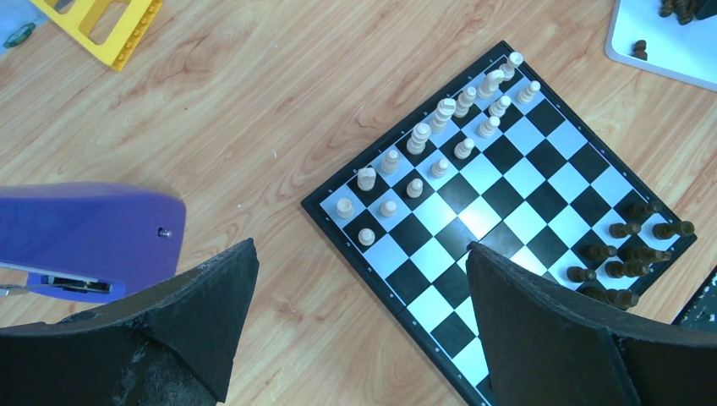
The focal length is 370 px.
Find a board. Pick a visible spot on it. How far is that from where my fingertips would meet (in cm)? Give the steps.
Where the fingertips would meet: pixel (361, 249), depth ≈ 14.9 cm
Board: pixel (531, 198), depth ≈ 36.5 cm
Forward = object depth - fingertip depth = 36.5 - 14.9 = 21.6 cm
Right of the fingertips ≈ 16.8 cm
Down from the fingertips ≈ -2.6 cm
Distance = √(forward² + right² + down²) = √(21.6² + 16.8² + (-2.6)²) = 27.5 cm
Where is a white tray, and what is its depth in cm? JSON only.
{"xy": [681, 44], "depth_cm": 41.5}
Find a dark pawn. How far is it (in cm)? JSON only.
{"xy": [665, 230], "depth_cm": 35.1}
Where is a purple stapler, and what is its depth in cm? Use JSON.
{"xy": [90, 234], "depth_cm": 25.8}
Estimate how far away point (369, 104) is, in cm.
39.6
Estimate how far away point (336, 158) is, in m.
0.384
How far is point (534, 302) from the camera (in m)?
0.091
